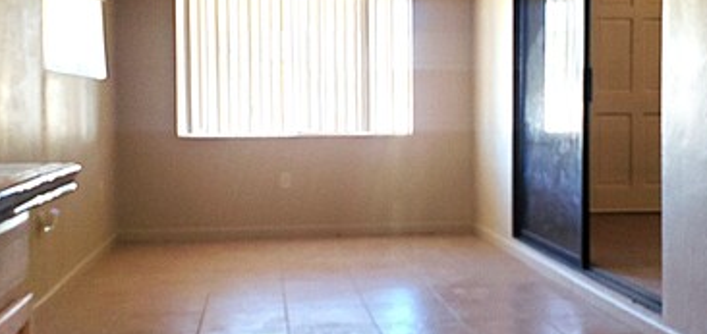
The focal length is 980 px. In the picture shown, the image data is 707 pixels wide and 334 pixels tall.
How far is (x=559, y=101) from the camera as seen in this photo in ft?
16.3

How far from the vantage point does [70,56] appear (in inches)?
209

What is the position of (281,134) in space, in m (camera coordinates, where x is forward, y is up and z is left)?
(6.84, 0.23, 0.50)

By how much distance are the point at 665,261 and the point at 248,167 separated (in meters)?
3.74

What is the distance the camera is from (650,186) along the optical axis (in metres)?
7.33

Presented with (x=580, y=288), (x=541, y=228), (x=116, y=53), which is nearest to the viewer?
(x=580, y=288)

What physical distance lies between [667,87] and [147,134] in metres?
4.10

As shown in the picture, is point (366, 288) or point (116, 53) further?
point (116, 53)

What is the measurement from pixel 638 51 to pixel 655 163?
2.84 ft

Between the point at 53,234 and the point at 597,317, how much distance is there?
2.56 meters

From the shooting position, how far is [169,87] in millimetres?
6759

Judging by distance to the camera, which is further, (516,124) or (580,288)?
(516,124)

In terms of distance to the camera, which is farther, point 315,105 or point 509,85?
point 315,105

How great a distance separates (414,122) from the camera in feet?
22.5

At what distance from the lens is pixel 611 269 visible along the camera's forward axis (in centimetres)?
482

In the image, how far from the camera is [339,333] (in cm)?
393

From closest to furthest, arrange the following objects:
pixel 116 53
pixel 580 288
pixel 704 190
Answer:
pixel 704 190, pixel 580 288, pixel 116 53

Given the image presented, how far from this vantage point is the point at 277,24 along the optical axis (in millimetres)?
6797

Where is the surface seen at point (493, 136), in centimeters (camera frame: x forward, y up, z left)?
(626, 20, -90)

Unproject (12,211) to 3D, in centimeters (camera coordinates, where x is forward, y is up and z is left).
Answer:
(150, -6, 50)

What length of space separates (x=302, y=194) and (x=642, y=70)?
2.74 m

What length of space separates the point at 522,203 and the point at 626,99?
200cm

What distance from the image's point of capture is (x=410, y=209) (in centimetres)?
691
